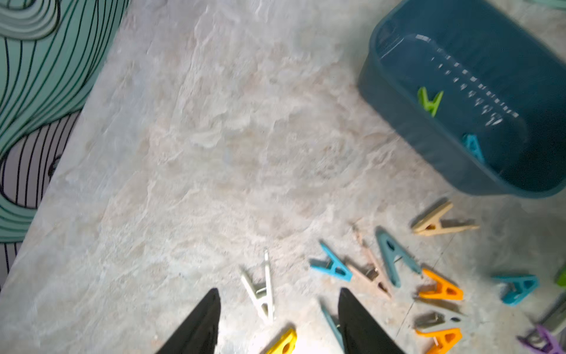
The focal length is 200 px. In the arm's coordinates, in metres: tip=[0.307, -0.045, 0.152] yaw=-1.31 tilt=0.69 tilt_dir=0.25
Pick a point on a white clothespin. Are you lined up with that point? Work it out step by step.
White clothespin: pixel (261, 291)
Where the gripper would land if lowered straight down: (278, 252)
Offset right in the image ≈ -0.021 m
Offset up in the image ≈ -0.039 m
Image right, in the arm's axes = (cos(yaw), sin(yaw)) = (cos(-1.31), sin(-1.31)) = (0.258, -0.966)
Image up, in the arm's axes = (-sin(yaw), cos(yaw)) = (0.966, 0.258)
Move = offset right × image right + offset up × image up = -0.021 × (0.258, -0.966) + (-0.039) × (0.966, 0.258) = (-0.043, 0.010) m
Goal = tip + move = (0.307, -0.045) + (-0.043, 0.010) = (0.264, -0.035) m
Length of the move = √((-0.043)² + 0.010²) = 0.044 m
Lined up (within 0.02 m)? 0.044 ≥ 0.02, so no
